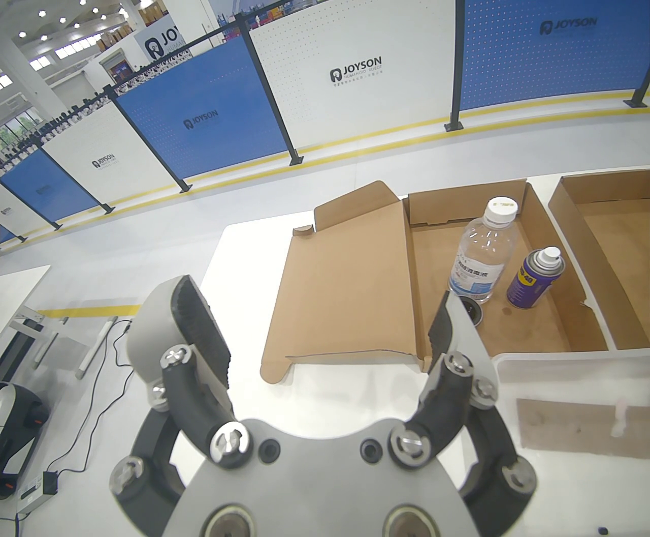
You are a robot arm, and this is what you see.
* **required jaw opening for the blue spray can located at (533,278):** 4.4 centimetres.
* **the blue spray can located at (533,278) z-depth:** 30.4 centimetres.
